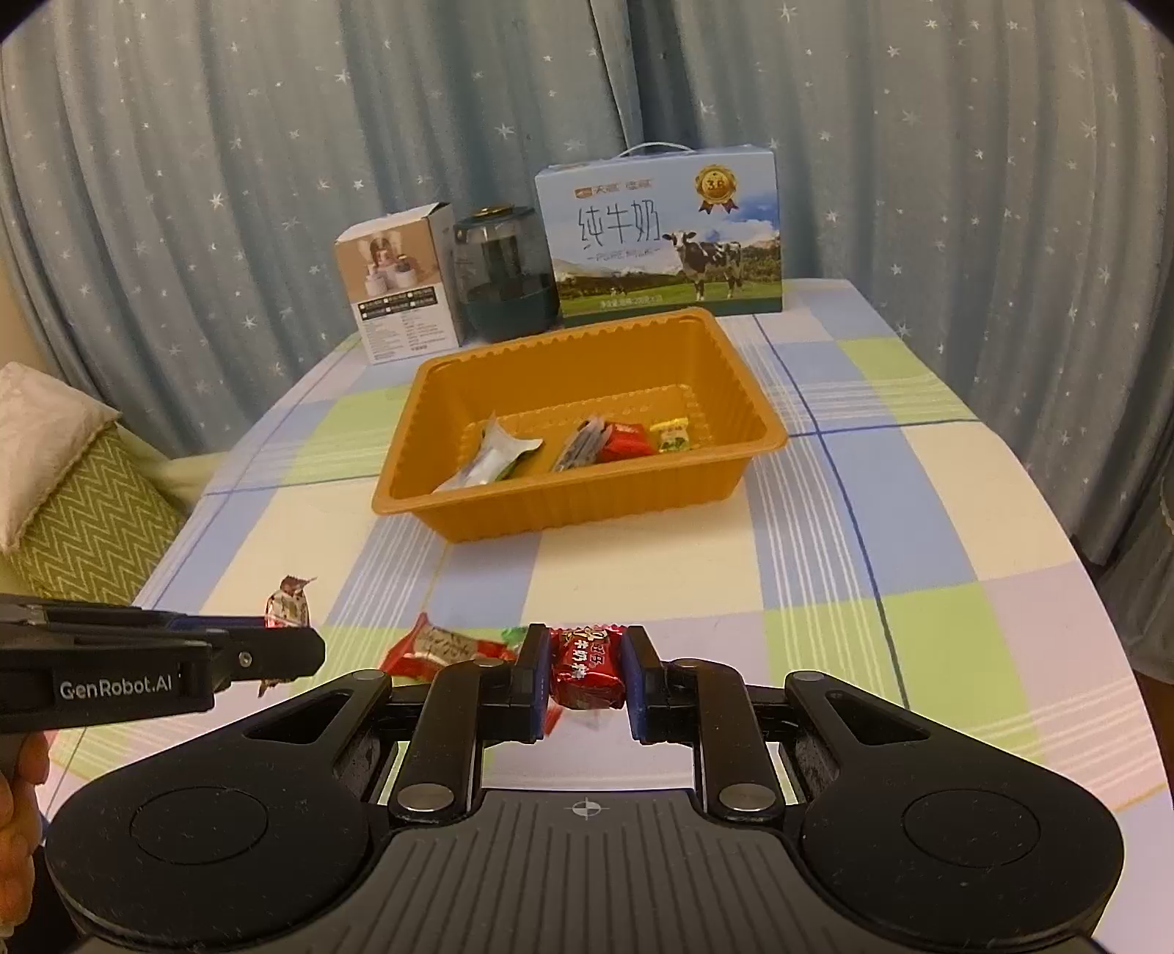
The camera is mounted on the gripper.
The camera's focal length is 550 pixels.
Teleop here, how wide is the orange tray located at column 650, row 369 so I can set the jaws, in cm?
Around 27.1 centimetres, I'd say.
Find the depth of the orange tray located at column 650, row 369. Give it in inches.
19.3 inches.
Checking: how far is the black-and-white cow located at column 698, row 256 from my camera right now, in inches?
Close to 22.9 inches.
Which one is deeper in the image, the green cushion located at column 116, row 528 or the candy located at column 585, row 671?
The green cushion, I'd say.
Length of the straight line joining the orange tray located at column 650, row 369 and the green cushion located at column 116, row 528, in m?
About 1.093 metres, straight-line.
